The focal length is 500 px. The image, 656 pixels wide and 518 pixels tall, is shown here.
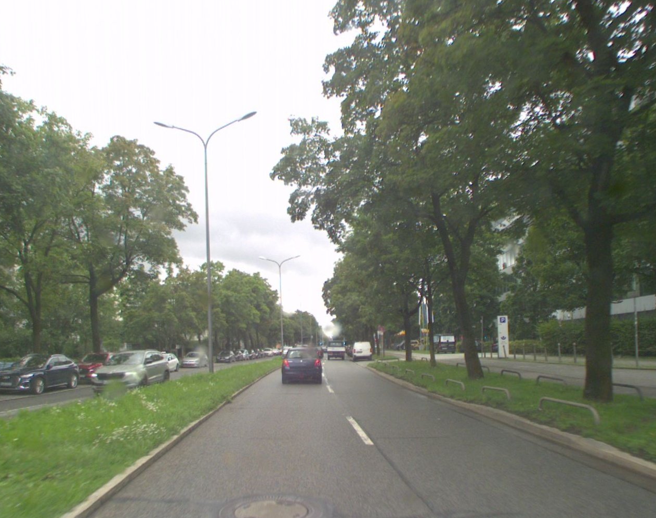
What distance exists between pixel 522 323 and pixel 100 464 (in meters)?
47.6

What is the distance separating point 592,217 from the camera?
33.4 feet

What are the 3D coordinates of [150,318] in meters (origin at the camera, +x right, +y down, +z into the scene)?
(-15.87, 5.21, 43.22)

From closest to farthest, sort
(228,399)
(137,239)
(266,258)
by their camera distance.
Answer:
(228,399) → (137,239) → (266,258)

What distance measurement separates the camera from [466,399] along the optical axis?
12.8m

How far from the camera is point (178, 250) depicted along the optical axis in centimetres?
3315

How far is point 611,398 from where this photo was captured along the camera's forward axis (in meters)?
9.65

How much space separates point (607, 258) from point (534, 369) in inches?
441

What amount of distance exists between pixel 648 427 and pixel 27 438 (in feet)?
29.3

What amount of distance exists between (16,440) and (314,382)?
14.3 metres

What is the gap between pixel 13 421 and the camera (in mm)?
7388

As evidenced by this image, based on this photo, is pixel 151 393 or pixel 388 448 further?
pixel 151 393

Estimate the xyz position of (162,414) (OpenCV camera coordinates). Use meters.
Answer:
(-2.91, 2.67, 8.28)

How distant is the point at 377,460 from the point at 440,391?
368 inches

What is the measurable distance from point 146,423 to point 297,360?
500 inches

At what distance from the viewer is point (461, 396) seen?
1366 centimetres

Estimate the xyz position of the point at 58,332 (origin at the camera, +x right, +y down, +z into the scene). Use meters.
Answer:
(-21.61, 5.74, 38.12)

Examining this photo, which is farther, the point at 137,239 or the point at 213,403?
the point at 137,239

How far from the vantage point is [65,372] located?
854 inches

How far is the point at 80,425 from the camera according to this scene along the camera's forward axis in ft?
24.4

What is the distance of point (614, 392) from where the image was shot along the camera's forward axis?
10789mm

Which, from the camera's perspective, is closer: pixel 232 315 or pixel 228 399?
pixel 228 399

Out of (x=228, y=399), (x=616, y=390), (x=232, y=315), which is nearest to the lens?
(x=616, y=390)
